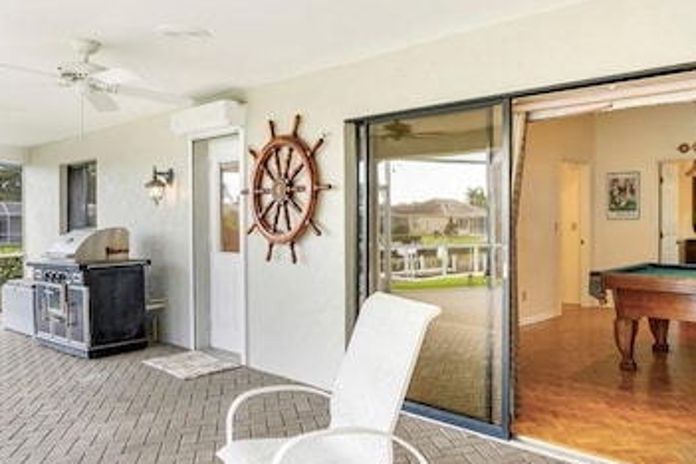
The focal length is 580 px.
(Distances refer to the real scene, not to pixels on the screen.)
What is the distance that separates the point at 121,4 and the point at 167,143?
3.43m

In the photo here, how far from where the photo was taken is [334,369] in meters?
4.84

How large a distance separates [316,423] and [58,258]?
407 cm

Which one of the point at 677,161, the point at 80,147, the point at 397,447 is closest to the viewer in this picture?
the point at 397,447

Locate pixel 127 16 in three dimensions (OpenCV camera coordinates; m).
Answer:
(-1.32, -1.32, 3.85)

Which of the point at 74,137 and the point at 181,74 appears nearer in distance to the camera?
the point at 181,74

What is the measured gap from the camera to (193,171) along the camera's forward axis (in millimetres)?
6617

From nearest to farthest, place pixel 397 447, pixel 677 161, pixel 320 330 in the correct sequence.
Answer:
pixel 397 447 → pixel 320 330 → pixel 677 161

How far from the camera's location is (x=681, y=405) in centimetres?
399

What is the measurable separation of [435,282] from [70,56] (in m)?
3.25

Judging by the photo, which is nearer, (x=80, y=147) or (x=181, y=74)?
(x=181, y=74)

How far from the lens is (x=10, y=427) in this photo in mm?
4448

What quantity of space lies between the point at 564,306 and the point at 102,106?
6577mm

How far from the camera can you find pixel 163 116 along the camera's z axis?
23.1 ft

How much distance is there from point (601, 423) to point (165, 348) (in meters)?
4.90

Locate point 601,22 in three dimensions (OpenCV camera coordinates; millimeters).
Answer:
(1409, -1160, 3056)

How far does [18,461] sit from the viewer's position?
380 cm

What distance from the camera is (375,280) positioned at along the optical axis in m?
4.62

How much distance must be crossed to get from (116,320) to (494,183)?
4697 mm

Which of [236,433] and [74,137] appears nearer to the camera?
[236,433]

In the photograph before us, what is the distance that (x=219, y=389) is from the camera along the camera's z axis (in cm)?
512

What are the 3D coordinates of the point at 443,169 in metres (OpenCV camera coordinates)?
(0.70, -0.45, 4.12)

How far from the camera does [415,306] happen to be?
2.59 metres
